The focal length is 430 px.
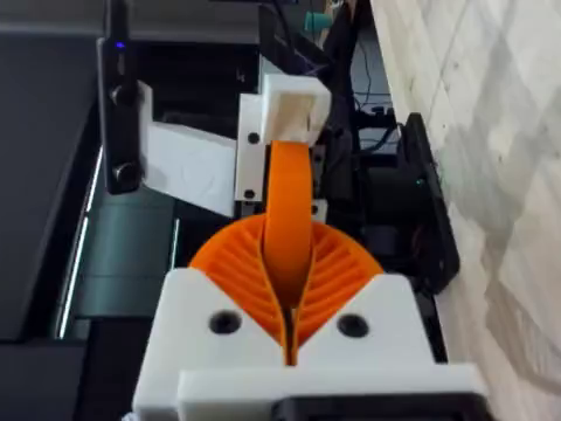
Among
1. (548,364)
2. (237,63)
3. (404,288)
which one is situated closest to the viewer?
(404,288)

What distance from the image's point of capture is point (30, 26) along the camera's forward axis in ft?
10.820

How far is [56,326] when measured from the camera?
8.326 feet

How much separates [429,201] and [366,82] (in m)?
2.179

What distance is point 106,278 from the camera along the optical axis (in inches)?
106.86

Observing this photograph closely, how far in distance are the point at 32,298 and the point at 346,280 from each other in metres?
2.748

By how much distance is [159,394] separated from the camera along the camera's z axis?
90mm

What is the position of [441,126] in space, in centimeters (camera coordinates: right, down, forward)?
(16.2, -8.5, 43.2)

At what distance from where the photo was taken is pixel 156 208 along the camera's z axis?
296.5cm

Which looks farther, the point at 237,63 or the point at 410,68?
the point at 237,63

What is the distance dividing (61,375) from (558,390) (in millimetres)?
2216

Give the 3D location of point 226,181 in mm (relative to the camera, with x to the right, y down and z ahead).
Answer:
(-41, -22, 320)

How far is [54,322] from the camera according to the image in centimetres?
255.3

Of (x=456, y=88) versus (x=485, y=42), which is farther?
(x=456, y=88)

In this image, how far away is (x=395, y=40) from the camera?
0.586 metres

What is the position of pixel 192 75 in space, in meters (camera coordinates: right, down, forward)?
(-0.720, -1.103, 3.463)

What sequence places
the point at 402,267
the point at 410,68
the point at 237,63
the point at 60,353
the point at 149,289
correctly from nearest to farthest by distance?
1. the point at 402,267
2. the point at 410,68
3. the point at 60,353
4. the point at 149,289
5. the point at 237,63

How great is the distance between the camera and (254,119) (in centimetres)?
28.4

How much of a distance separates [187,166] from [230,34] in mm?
3508

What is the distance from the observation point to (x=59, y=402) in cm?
194.4

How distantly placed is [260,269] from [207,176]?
20.7 cm

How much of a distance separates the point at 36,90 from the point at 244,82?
61.15 inches

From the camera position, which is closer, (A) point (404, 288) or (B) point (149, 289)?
(A) point (404, 288)
